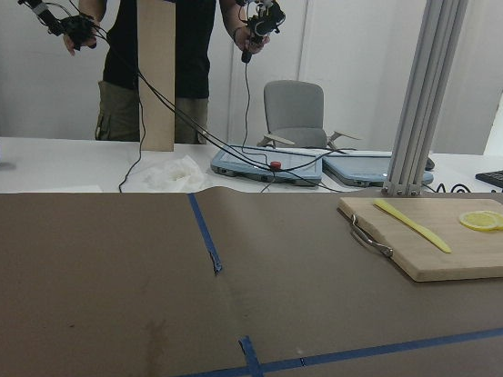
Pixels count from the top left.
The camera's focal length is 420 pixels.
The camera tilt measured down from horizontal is 20°.
